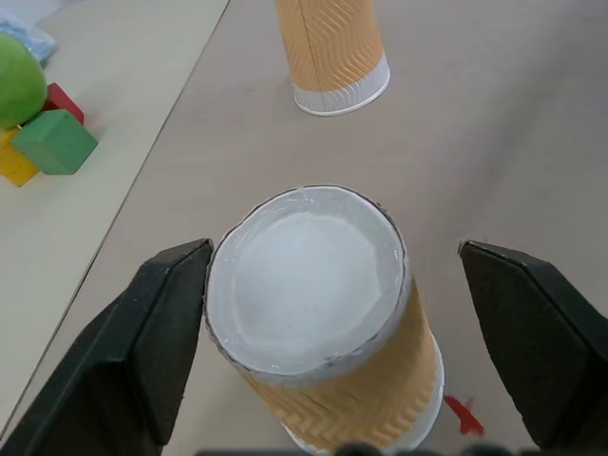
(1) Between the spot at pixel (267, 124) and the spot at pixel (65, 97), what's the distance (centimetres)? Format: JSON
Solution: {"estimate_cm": 23.0}
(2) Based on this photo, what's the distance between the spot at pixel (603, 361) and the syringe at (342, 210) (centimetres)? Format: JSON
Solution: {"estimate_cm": null}
